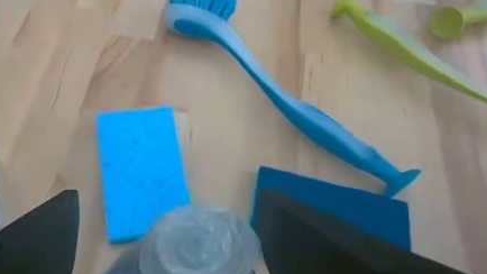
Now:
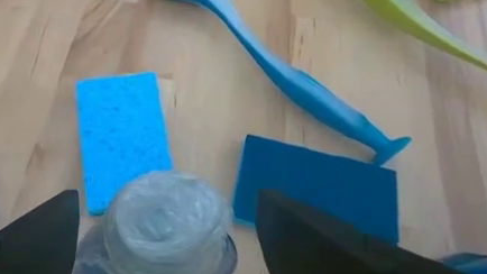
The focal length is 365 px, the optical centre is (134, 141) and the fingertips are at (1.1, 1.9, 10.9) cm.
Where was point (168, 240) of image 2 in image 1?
[205, 268]
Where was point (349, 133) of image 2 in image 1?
[360, 165]
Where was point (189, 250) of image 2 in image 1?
out of view
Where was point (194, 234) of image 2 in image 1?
[227, 262]
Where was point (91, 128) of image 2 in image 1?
[111, 159]
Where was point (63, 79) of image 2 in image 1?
[83, 111]
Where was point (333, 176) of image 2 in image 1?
[346, 207]
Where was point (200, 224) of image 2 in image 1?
[232, 253]
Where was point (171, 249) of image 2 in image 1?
out of view
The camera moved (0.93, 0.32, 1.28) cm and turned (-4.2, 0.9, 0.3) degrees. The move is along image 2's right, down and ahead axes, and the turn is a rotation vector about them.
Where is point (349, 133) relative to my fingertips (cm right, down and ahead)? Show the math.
In image 1: (360, 165)
Lens distortion: small
Corrected for the turn = (360, 165) rotated by (4.2, -0.9, -0.3) degrees = (352, 137)
Disparity in y = 137 − 133 = 4 px, too small to triangulate
Estimated depth ≈ 26.0 cm
Right of the camera ≈ 15.5 cm
Down from the camera ≈ -0.6 cm
Offset = (right, down, depth) − fingertips = (15.5, -0.6, 26.0) − (1.1, 1.9, 10.9) = (14.4, -2.5, 15.1) cm
Would the fingertips close on that exact spot? no
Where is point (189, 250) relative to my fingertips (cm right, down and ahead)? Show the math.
In image 1: out of view, so can't triangulate
Estimated depth ≈ 11.3 cm
Right of the camera = (x − centre x) × depth ÷ focal length = (189 − 134) × 11.3 ÷ 365 = 1.7 cm
Down from the camera = (y − centre y) × depth ÷ focal length = (250 − 141) × 11.3 ÷ 365 = 3.4 cm
Offset = (right, down, depth) − fingertips = (1.7, 3.4, 11.3) − (1.1, 1.9, 10.9) = (0.6, 1.5, 0.4) cm
Would the fingertips close on that exact spot? maybe
